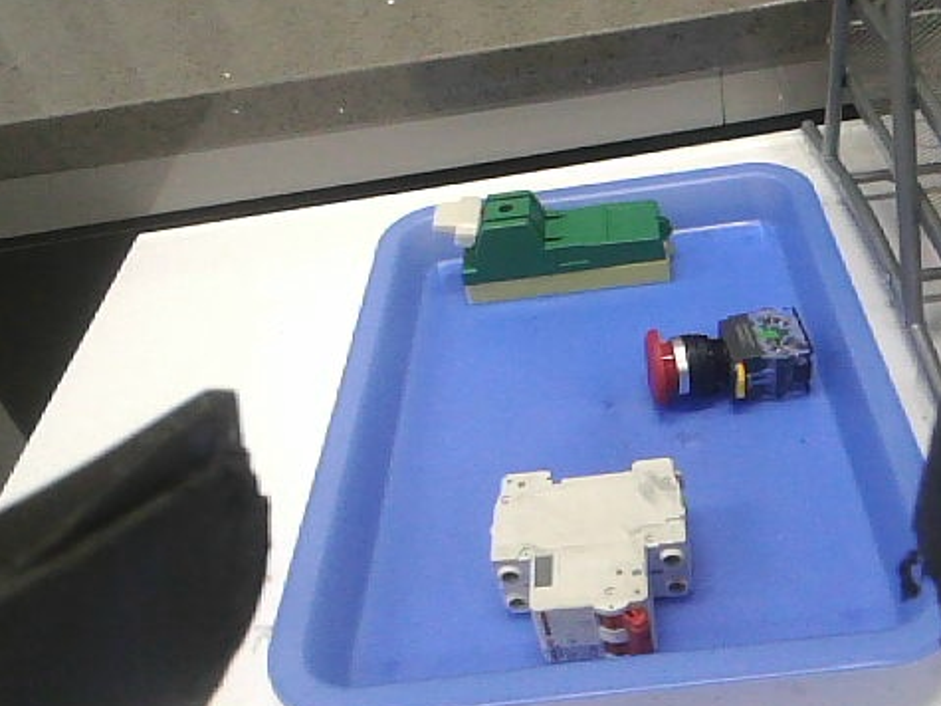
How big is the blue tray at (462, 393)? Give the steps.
Physical size ≈ 25.4 cm
Edge pixels: (320, 468), (899, 406)
Size in pixels = √((899 - 320)² + (468 - 406)²) = 582 px
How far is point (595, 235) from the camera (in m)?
0.54
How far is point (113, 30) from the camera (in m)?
0.74
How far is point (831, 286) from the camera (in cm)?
48.6
